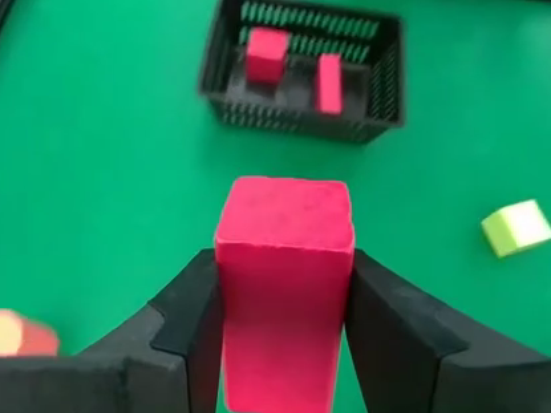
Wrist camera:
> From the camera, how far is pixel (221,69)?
It's 345 millimetres away.
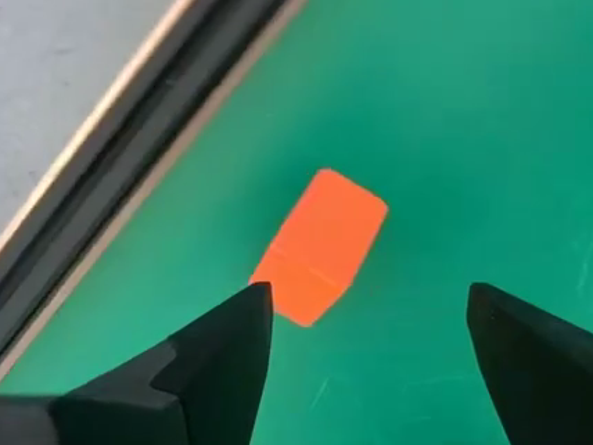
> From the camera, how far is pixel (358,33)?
It's 159 millimetres away.
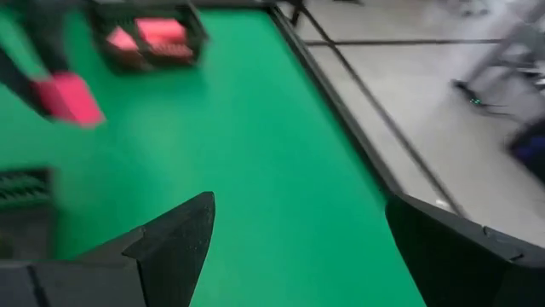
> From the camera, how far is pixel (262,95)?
It's 436 millimetres away.
